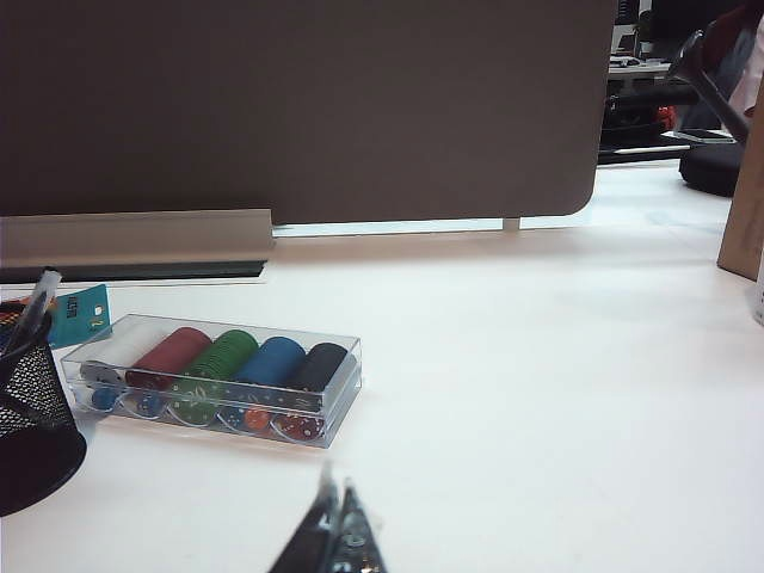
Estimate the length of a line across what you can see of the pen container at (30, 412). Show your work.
Physical size ≈ 10.8 cm
Edges: (42, 318), (42, 498)
Size in pixels = 498 - 318 = 180 px
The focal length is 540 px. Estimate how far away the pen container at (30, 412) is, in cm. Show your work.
Depth = focal length · physical size / size in pixels = 540 · 10.8 / 180 = 32.4 cm
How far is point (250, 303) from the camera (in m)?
0.565
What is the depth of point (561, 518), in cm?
30.0
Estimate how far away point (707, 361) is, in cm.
43.6
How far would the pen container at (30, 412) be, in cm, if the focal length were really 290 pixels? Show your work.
Depth = focal length · physical size / size in pixels = 290 · 10.8 / 180 = 17.4 cm
